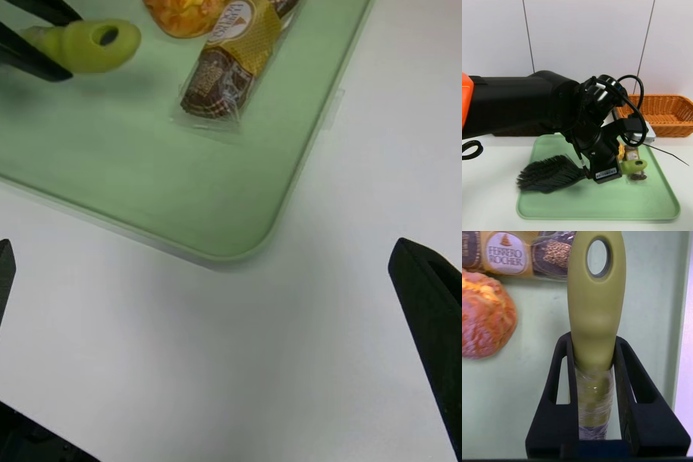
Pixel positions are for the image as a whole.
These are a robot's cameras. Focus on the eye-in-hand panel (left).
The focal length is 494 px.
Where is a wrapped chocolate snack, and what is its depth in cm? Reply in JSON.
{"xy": [230, 60], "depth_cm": 31.6}
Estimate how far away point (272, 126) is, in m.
0.327
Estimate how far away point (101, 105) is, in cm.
37.3
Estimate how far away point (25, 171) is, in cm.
38.0
